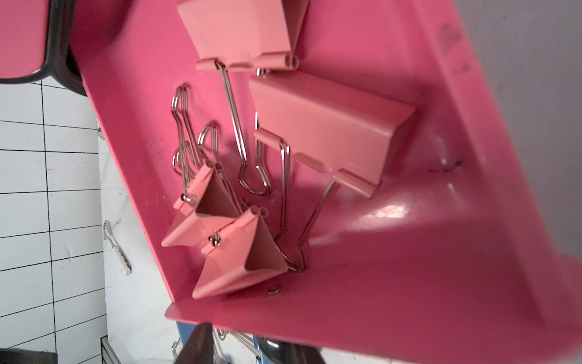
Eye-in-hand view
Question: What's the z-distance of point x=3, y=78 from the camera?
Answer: 123 mm

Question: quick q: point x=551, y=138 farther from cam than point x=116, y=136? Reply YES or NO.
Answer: NO

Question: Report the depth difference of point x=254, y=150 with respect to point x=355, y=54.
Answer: 41 mm

